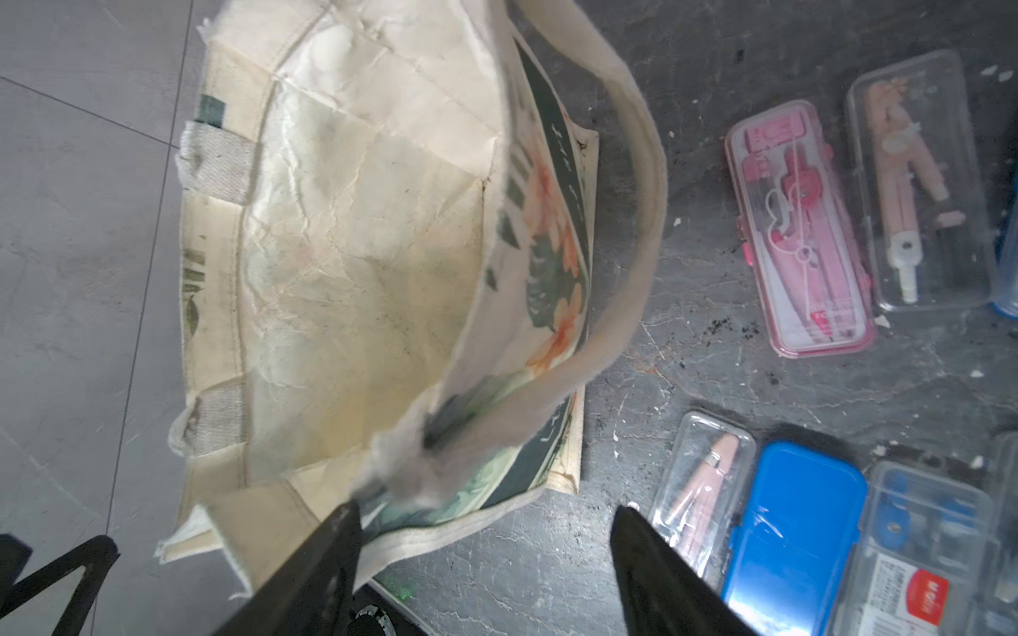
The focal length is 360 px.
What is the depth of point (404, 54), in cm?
19.6
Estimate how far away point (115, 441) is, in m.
0.444
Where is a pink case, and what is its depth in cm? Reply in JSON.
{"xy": [800, 248], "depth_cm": 24.1}
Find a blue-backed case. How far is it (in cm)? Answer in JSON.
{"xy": [793, 539], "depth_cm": 22.6}
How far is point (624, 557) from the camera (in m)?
0.087
